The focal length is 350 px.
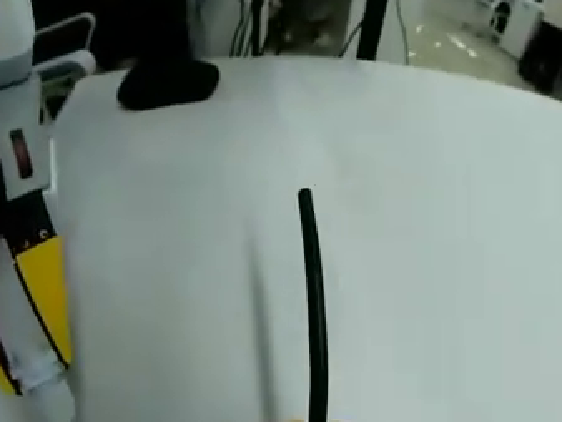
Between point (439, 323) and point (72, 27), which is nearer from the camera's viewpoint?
point (439, 323)

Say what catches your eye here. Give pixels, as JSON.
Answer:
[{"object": "black cable", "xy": [311, 271]}]

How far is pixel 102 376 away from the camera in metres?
0.149

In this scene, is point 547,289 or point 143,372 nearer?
point 143,372

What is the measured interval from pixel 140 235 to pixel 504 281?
0.798ft

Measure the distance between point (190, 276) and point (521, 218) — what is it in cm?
26.0

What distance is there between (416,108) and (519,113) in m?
0.185

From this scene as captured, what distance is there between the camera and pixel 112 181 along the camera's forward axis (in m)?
0.240

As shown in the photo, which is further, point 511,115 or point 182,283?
point 511,115

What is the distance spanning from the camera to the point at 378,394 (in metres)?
0.152

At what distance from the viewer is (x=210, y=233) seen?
0.214m

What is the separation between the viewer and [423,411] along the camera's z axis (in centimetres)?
14.6

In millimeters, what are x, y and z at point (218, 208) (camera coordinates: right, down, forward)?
(-41, -2, 228)

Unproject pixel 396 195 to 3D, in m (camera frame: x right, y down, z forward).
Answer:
(0.084, -0.013, 0.248)

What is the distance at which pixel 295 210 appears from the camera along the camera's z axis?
230mm

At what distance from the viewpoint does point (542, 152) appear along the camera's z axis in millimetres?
328

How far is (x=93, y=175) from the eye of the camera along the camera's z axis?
0.245 meters

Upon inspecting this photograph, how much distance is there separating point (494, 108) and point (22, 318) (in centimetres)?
49.0
